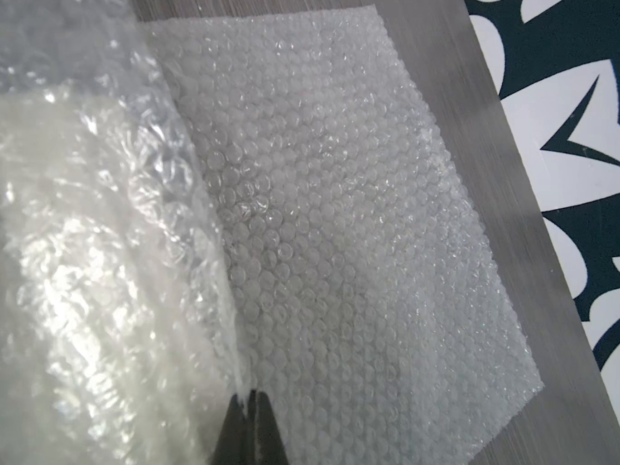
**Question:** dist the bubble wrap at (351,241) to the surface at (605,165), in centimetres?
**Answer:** About 31.3 cm

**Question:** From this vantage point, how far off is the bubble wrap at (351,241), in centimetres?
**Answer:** About 19.5 cm

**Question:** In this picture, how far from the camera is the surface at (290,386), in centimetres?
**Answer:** About 15.9 cm

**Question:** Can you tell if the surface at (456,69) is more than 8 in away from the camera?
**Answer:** Yep

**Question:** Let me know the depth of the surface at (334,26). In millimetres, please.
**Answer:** About 227 mm

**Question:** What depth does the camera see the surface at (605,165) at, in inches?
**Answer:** About 14.1 in

